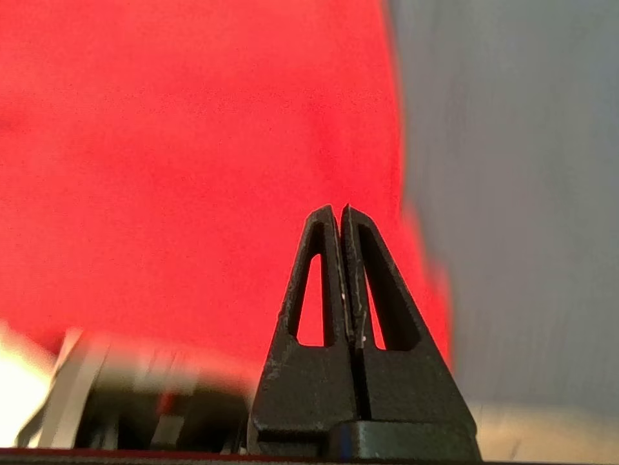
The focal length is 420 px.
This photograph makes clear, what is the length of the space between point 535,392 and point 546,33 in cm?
21.9

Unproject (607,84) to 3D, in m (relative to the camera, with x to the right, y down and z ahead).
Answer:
(0.177, -0.088, 0.248)

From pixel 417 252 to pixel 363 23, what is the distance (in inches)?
6.20

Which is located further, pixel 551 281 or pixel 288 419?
pixel 551 281

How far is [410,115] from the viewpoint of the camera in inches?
10.60

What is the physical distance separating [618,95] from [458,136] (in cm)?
9.3

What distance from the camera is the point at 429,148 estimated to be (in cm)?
26.6

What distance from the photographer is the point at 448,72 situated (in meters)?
0.27

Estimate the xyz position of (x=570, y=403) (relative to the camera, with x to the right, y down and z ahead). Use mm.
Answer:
(155, 101, 246)

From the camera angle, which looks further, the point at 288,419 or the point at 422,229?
the point at 422,229

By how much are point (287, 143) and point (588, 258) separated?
0.20 m

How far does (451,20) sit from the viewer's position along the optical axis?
0.27m

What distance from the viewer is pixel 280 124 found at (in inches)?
11.60

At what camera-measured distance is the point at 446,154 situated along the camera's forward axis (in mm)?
264

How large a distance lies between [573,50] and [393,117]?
113 mm

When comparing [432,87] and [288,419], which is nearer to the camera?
[288,419]

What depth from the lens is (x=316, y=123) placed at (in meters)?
0.29

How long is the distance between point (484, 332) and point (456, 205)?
0.261 ft

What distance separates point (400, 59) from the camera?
0.27m

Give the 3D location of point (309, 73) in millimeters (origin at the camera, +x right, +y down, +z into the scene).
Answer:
(0, -111, 290)

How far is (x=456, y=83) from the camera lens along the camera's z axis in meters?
0.27
